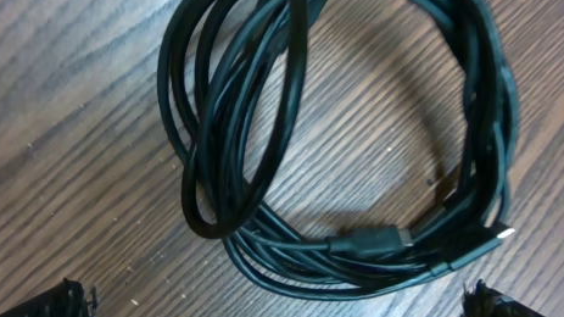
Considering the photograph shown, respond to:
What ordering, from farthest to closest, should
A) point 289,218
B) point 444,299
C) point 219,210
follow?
1. point 444,299
2. point 289,218
3. point 219,210

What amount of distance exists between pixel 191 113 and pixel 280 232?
2.38 inches

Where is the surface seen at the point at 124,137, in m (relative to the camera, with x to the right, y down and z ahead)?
(-0.062, -0.008, 0.157)

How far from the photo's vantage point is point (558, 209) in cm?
20.6

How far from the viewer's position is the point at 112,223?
0.519 feet

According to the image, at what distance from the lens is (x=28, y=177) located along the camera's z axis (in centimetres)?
15.0

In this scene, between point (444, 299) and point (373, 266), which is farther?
point (444, 299)

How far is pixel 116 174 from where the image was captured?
0.515ft

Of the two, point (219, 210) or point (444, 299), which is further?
point (444, 299)

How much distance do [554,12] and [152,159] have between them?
0.203 m

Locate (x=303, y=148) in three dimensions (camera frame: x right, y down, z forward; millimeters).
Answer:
(10, -4, 173)

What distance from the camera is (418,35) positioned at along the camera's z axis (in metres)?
0.180

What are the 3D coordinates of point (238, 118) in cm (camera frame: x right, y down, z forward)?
(-1.6, -1.5, 14.7)

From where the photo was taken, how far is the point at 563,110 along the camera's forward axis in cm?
20.1

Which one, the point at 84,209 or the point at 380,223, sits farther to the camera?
the point at 380,223

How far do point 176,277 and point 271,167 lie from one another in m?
0.080

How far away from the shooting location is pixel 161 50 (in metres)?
0.153

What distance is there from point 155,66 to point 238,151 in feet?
0.157

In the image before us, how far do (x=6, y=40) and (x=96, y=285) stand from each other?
99 millimetres

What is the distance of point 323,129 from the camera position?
0.571 feet

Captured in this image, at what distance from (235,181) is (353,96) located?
0.217 ft

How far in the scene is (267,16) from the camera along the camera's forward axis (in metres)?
0.142

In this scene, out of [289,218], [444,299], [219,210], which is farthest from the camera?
[444,299]
